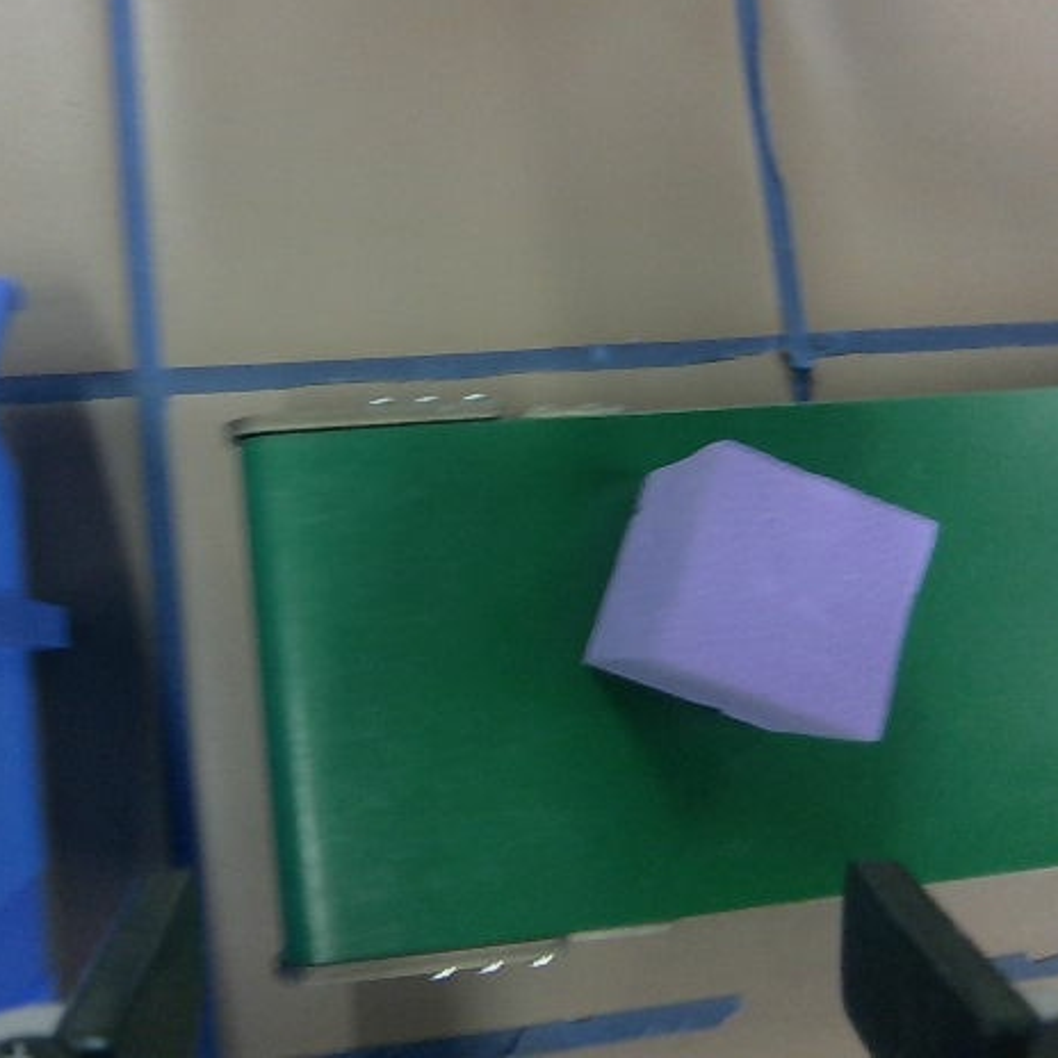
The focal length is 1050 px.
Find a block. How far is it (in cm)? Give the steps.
Pixel: (764, 589)
Opposite edges: (622, 539), (903, 642)
Span in the image = sqrt((903 - 622)^2 + (642 - 539)^2) = 299 px
True span: about 8.1 cm
Depth = focal length * true span / span in the image = 1050 * 8.1 / 299 = 28.4 cm
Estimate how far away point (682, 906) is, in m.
0.306
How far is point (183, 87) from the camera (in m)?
0.402
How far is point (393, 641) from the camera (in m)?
0.308
